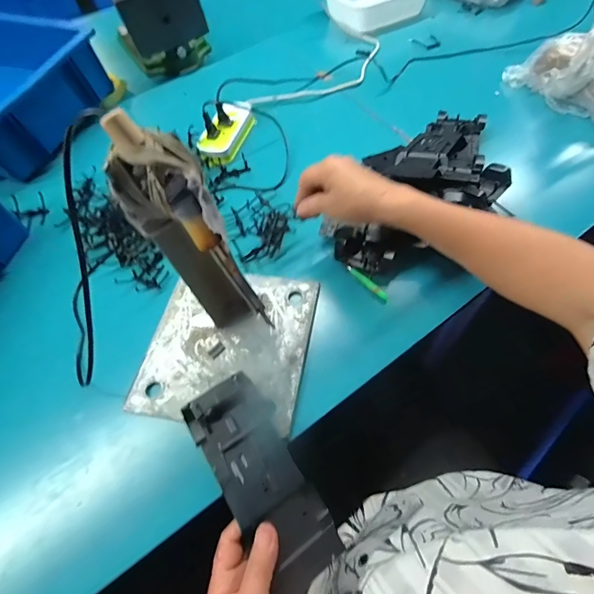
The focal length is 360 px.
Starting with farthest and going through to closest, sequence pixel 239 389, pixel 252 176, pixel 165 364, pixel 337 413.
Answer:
pixel 337 413, pixel 252 176, pixel 165 364, pixel 239 389

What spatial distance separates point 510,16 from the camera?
32.32 inches

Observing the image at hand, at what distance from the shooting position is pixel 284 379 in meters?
0.423

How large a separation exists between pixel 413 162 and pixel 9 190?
65.2cm

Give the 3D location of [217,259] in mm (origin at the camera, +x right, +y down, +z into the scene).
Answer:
(-68, -34, 319)

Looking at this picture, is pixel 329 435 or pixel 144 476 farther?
pixel 329 435

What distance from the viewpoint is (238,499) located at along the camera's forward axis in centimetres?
34.7

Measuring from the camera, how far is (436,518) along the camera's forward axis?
0.325m

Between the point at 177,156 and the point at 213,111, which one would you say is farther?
the point at 213,111

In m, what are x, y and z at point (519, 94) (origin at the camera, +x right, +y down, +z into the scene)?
(0.454, -0.412, 0.673)

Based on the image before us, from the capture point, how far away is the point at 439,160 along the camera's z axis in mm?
487

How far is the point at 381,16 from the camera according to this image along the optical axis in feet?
2.560

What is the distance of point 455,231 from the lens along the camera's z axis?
33.4 cm

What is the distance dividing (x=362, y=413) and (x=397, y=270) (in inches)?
12.67

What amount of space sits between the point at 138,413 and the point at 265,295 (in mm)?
199

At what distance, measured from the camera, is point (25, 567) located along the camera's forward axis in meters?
0.372

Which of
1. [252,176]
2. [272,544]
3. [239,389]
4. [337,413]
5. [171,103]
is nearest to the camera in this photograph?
[272,544]

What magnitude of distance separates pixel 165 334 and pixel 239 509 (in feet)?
0.750

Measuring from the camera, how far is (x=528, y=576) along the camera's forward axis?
196mm

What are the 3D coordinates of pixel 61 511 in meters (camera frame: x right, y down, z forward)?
(-0.236, 0.215, 0.396)

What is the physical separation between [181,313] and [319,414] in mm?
223

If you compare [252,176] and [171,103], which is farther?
[171,103]

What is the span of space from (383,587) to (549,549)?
0.113 metres
